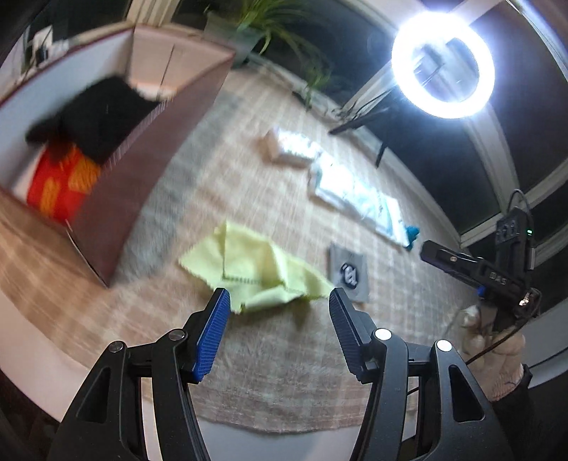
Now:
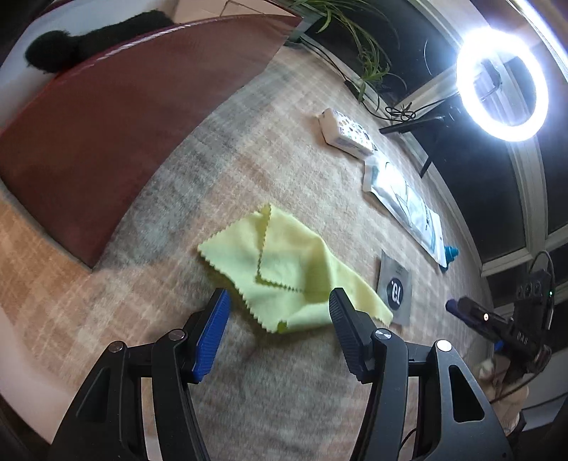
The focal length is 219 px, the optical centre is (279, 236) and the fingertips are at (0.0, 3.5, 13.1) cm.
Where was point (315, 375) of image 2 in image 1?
[282, 346]
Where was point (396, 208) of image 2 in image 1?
[344, 203]
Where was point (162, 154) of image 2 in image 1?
[143, 197]
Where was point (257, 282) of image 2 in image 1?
[223, 279]
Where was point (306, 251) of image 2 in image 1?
[258, 252]
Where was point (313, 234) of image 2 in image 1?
[262, 238]
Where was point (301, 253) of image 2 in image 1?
[254, 254]
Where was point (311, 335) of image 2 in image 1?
[272, 313]
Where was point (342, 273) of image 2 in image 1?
[291, 264]
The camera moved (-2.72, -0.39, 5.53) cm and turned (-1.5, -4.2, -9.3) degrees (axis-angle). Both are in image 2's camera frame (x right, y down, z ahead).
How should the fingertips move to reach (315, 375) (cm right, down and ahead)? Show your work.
Same point in image 1: (282, 346)
Lens distortion: too large to triangulate
Estimated depth ~ 14.0 cm
Right of the camera ~ 2.7 cm
Down from the camera ~ 10.6 cm
From the fingertips = (right, down, depth) - fingertips = (2.7, 10.6, 14.0) - (0.0, 3.5, 13.1) = (2.7, 7.1, 0.9) cm
Between the fingers? no
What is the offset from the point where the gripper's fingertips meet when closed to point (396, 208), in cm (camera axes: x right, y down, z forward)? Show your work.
Same point in image 1: (344, 203)
Lens distortion: too large to triangulate
Estimated depth ~ 27.2 cm
Right of the camera ~ 16.3 cm
Down from the camera ~ -3.9 cm
From the fingertips = (right, down, depth) - fingertips = (16.3, -3.9, 27.2) - (0.0, 3.5, 13.1) = (16.3, -7.4, 14.1) cm
Between the fingers? no
